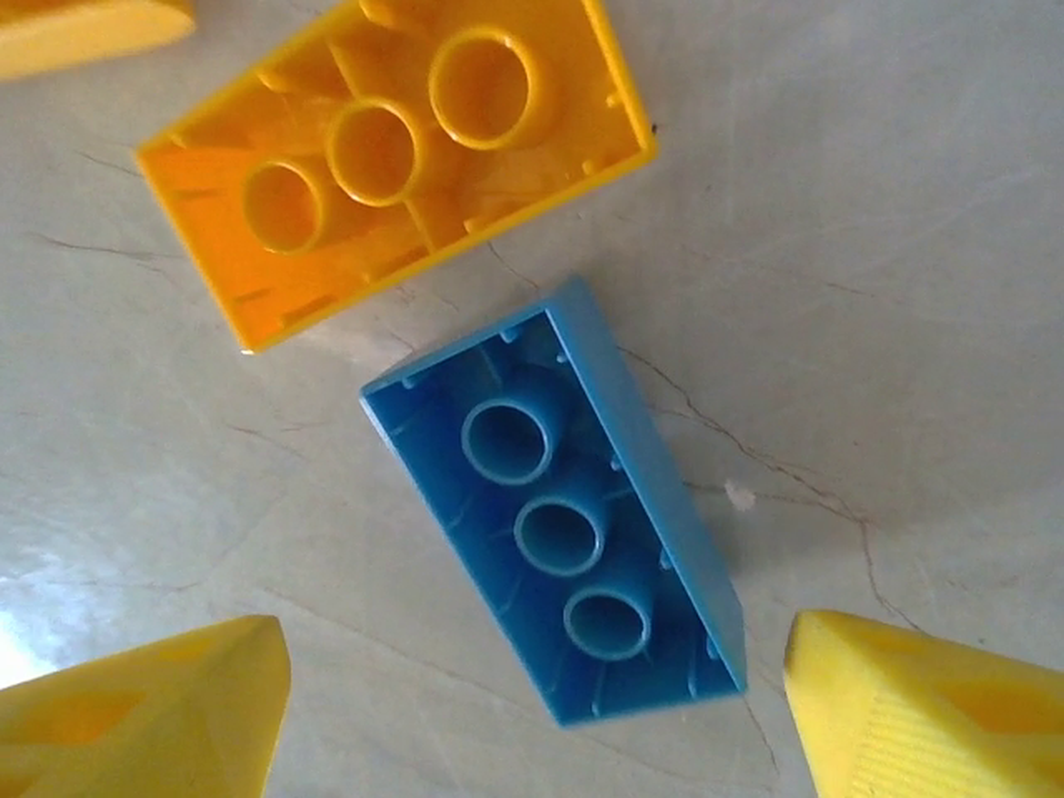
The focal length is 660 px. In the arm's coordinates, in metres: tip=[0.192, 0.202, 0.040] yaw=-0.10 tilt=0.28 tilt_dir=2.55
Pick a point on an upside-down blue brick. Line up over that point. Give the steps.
Upside-down blue brick: pixel (557, 517)
Spot straight below the gripper: (547, 611)
Error right in the image ≈ 0.001 m
Error up in the image ≈ 0.014 m
Image right, in the arm's axes = (cos(yaw), sin(yaw)) = (cos(-0.10), sin(-0.10)) = (0.995, -0.100)
Image up, in the arm's axes = (-sin(yaw), cos(yaw)) = (0.100, 0.995)
Move = error right × image right + error up × image up = 0.001 × (0.995, -0.100) + 0.014 × (0.100, 0.995) = (0.002, 0.014) m
Target = tip + move = (0.192, 0.202) + (0.002, 0.014) = (0.194, 0.216) m
Length of the move = √(0.002² + 0.014²) = 0.014 m
Already lined up (within 0.02 m)? 0.014 < 0.02, so yes
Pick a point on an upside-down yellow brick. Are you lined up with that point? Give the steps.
Upside-down yellow brick: pixel (391, 160)
Spot straight below the gripper: (547, 611)
Error right in the image ≈ -0.021 m
Error up in the image ≈ 0.066 m
Image right, in the arm's axes = (cos(yaw), sin(yaw)) = (cos(-0.10), sin(-0.10)) = (0.995, -0.100)
Image up, in the arm's axes = (-sin(yaw), cos(yaw)) = (0.100, 0.995)
Move = error right × image right + error up × image up = -0.021 × (0.995, -0.100) + 0.066 × (0.100, 0.995) = (-0.014, 0.068) m
Target = tip + move = (0.192, 0.202) + (-0.014, 0.068) = (0.178, 0.270) m
Length of the move = √((-0.014)² + 0.068²) = 0.069 m
Lined up (within 0.02 m)? 0.069 ≥ 0.02, so no
